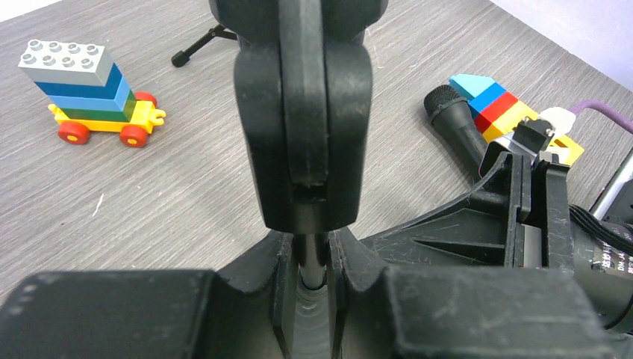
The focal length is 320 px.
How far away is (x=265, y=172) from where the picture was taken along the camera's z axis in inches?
2.76

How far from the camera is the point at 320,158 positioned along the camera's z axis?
0.066 meters

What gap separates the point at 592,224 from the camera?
16.9cm

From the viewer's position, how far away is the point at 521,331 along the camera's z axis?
0.030 meters

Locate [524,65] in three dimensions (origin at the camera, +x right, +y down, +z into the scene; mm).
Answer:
(323, -178, 496)

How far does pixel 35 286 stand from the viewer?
3.3 centimetres

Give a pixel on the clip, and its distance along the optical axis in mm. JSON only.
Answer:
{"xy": [302, 112], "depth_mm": 60}

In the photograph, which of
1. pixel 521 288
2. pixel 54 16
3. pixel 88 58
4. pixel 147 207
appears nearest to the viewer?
pixel 521 288

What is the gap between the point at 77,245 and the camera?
0.313 meters

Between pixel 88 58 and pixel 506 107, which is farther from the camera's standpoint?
pixel 506 107

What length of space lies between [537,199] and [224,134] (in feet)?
1.045

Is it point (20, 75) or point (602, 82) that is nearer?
point (20, 75)

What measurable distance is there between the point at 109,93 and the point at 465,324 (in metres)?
0.363

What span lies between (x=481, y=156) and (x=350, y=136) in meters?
0.356

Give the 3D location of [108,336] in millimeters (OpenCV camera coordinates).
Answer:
(-19, 15, 30)

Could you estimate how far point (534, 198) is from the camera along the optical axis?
184mm

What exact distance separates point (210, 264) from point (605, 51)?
2.158 feet

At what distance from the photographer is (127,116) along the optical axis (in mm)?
342
